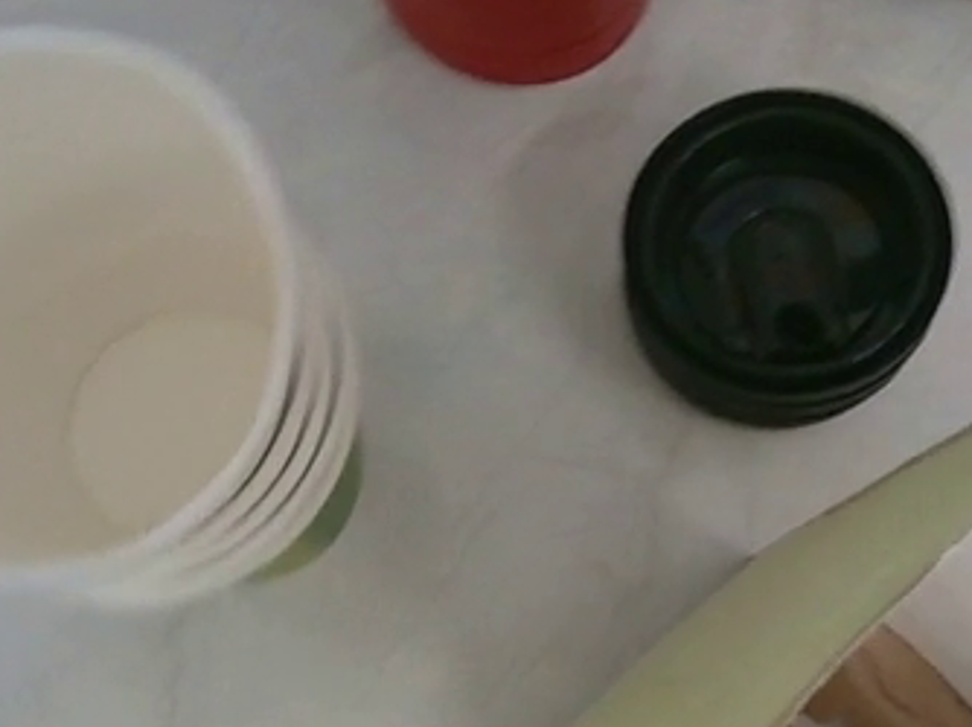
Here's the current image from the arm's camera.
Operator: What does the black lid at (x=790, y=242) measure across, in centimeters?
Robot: 8.7 cm.
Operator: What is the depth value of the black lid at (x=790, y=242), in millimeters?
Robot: 326 mm.
